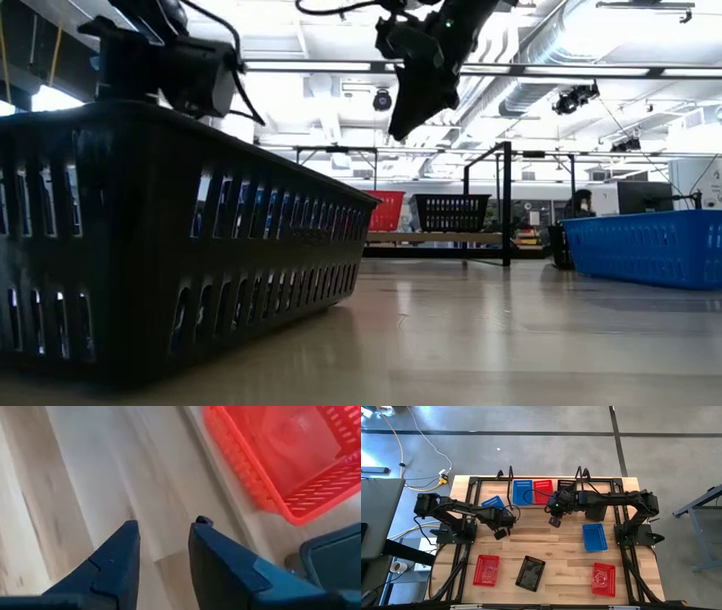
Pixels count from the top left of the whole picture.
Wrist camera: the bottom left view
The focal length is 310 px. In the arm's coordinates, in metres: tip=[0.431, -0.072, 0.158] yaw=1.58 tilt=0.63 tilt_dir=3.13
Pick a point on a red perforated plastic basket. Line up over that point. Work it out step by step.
Red perforated plastic basket: at (319, 414)
Spot straight below the gripper: (144, 551)
Offset right in the picture ≈ 0.148 m
Offset up in the picture ≈ 0.113 m
Picture right, in the arm's axes = (cos(yaw), sin(yaw)) = (cos(1.58), sin(1.58)) = (-0.009, 1.000)
Picture up, in the arm's axes = (-sin(yaw), cos(yaw)) = (-1.000, -0.009)
Move = offset right × picture right + offset up × picture up = 0.148 × (-0.009, 1.000) + 0.113 × (-1.000, -0.009) = (-0.114, 0.147) m
Target = tip + move = (0.431, -0.072) + (-0.114, 0.147) = (0.317, 0.075) m
Distance to move = √((-0.114)² + 0.147²) = 0.186 m
Lined up to begin with (within 0.02 m)? 0.186 ≥ 0.02, so no
